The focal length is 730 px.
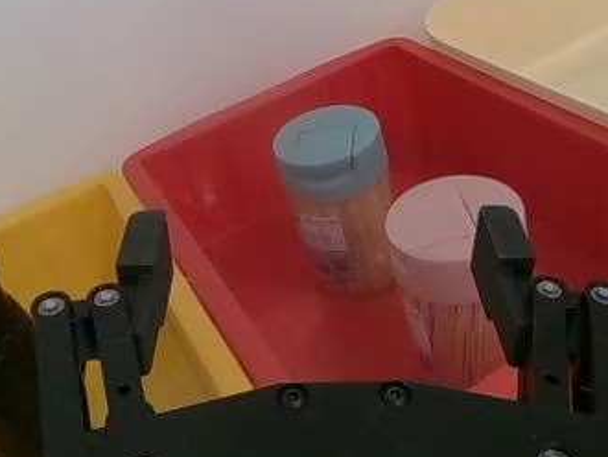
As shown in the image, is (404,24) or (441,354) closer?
(441,354)

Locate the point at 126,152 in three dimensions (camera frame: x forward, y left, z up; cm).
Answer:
(44.7, 11.0, 4.8)

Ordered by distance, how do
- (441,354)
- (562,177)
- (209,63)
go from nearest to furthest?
(441,354) < (562,177) < (209,63)

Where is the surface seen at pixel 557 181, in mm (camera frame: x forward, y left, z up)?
(362, -127, 24)

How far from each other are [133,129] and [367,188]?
0.175m

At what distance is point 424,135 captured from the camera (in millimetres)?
458

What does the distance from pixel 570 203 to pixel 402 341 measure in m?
0.109

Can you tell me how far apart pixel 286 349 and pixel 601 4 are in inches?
14.60

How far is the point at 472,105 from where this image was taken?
1.321 feet

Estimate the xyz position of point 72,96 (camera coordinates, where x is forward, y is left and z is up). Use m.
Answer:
(0.416, 0.134, 0.076)

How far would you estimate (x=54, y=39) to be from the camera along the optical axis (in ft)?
1.308

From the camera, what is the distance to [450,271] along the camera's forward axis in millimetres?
257

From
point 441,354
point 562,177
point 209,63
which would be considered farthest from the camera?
point 209,63

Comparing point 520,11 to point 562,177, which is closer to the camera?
point 562,177

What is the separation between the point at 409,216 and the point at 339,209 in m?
0.067

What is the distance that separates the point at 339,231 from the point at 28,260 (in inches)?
7.13

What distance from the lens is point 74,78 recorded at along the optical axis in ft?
1.352

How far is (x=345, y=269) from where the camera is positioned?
1.195 ft

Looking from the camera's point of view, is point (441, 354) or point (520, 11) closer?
point (441, 354)

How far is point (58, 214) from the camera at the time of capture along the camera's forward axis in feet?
1.329

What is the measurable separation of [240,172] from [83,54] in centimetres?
11.5

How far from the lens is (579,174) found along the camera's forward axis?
34.5 centimetres

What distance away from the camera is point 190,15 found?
1.417 ft
